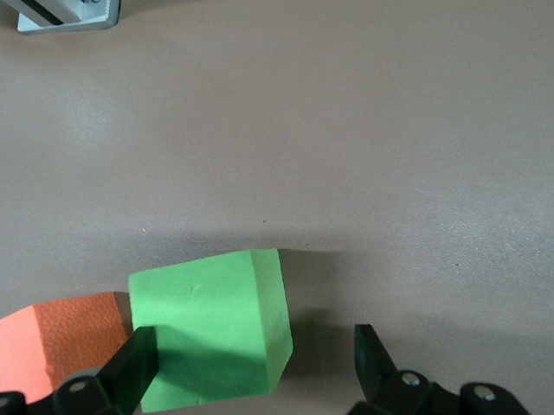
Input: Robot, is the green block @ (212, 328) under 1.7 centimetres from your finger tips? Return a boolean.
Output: False
